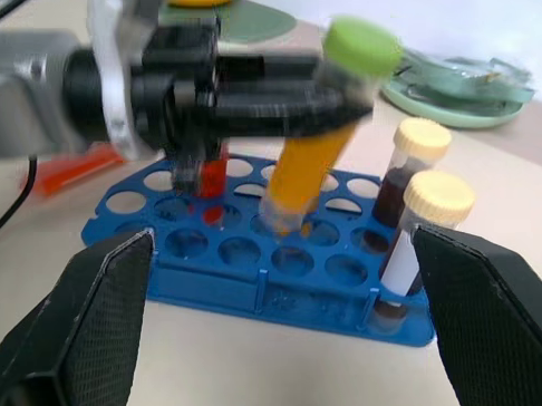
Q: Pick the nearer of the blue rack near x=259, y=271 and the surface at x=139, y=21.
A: surface at x=139, y=21
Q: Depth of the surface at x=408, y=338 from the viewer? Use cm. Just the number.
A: 28.7
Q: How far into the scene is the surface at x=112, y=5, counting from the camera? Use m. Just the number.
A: 0.168
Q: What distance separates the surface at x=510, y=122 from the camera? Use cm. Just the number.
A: 58.7
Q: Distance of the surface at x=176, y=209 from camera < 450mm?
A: yes
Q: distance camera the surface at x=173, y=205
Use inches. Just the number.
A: 12.2
